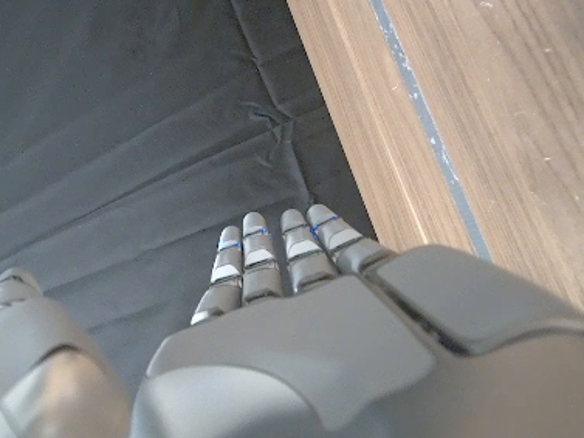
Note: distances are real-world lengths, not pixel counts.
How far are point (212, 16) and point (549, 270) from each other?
1.690 ft

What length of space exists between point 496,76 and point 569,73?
0.140 feet

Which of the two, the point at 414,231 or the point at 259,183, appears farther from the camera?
the point at 259,183

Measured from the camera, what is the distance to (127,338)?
0.487m

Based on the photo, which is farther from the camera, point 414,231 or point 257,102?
point 257,102

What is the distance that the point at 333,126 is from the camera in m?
0.524

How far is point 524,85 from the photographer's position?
20.2cm

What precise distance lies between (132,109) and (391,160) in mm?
395

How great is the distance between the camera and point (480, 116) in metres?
0.241

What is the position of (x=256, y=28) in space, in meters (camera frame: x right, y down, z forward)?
(-0.057, -0.272, 0.532)

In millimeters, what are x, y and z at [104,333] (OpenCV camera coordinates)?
(-289, 165, 487)

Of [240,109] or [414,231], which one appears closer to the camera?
[414,231]

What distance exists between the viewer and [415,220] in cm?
39.4

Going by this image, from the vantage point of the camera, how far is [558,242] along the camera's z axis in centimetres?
22.2

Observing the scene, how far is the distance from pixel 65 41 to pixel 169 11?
0.196 m

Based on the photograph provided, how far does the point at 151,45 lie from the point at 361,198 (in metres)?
0.402

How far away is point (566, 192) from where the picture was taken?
203 mm

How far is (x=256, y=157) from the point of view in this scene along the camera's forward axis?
51.4cm

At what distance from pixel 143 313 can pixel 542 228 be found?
46.3 centimetres

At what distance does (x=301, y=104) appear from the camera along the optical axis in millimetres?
524

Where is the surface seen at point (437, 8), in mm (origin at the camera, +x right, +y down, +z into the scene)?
(86, -121, 240)
